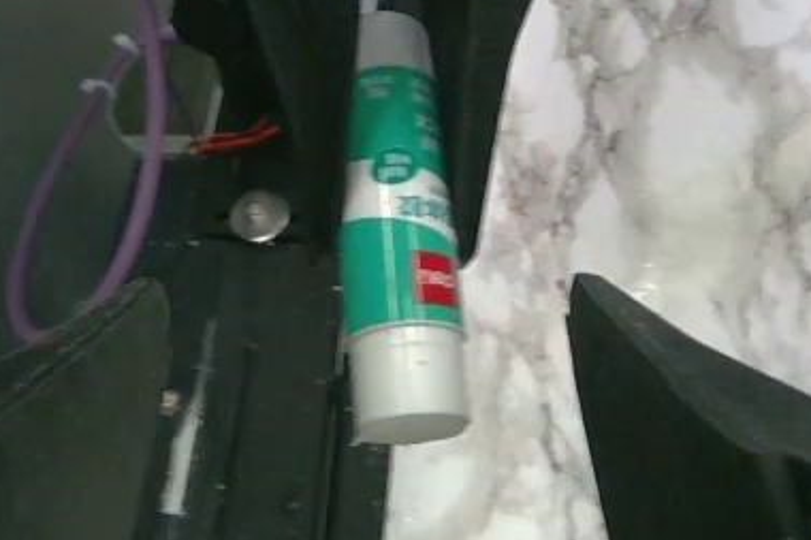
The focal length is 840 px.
Hey, how wide's the small white cap near (406, 368)?
Answer: 0.6 inches
What's the distance to the small white cap near (406, 368) from the camera position?
Answer: 4.8 inches
